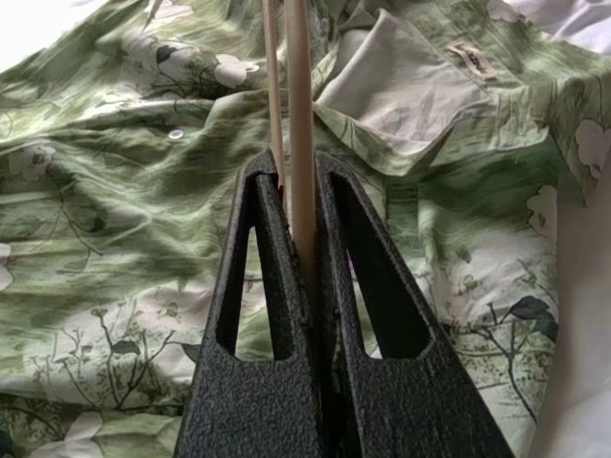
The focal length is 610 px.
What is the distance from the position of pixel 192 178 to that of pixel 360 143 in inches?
4.84

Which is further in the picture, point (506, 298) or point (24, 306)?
point (24, 306)

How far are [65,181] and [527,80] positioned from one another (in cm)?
34.9

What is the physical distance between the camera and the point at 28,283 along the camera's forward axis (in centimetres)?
41.2

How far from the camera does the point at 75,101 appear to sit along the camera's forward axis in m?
0.53

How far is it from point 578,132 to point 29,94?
17.94 inches

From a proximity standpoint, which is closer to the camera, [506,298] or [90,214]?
[506,298]

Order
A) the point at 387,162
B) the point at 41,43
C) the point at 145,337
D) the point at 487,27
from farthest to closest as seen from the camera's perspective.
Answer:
the point at 41,43 → the point at 487,27 → the point at 387,162 → the point at 145,337

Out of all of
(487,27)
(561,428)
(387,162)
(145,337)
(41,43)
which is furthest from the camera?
(41,43)

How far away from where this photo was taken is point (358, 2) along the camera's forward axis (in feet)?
1.71

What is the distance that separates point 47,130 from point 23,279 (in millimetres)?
128

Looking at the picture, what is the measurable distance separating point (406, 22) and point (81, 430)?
39.0cm

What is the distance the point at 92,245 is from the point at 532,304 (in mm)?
284

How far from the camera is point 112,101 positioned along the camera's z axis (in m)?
0.52

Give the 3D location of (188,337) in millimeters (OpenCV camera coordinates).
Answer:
(-70, 64, 362)

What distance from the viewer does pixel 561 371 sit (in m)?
0.32

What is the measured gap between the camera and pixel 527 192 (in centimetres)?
36.9

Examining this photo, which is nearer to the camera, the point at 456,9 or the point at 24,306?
the point at 24,306

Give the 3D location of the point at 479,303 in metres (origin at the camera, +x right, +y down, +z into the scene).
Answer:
(0.092, 0.040, 0.343)

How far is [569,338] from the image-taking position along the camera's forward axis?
333 millimetres

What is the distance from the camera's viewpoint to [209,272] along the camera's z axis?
1.247 feet

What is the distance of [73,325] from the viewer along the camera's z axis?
385 mm

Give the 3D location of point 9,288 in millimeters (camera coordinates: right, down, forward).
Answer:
(-205, 42, 411)
